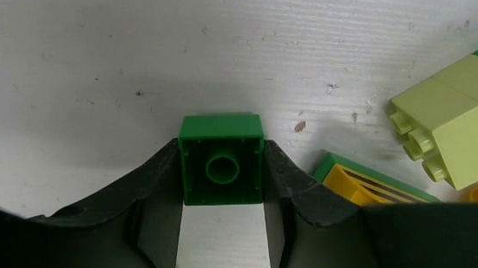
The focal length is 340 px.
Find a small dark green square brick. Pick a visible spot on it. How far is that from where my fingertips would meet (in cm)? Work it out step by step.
Where the fingertips would meet: at (222, 146), depth ≈ 14.9 cm
Small dark green square brick: at (220, 146), depth ≈ 13.5 cm
Forward = object depth - fingertip depth = 13.5 - 14.9 = -1.4 cm
Right of the fingertips ≈ 0.0 cm
Down from the fingertips ≈ -0.2 cm
Total distance = sqrt(forward^2 + right^2 + down^2) = sqrt((-1.4)^2 + 0.0^2 + (-0.2)^2) = 1.4 cm
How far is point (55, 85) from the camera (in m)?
0.138
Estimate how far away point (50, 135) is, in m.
0.147
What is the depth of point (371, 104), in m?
0.149
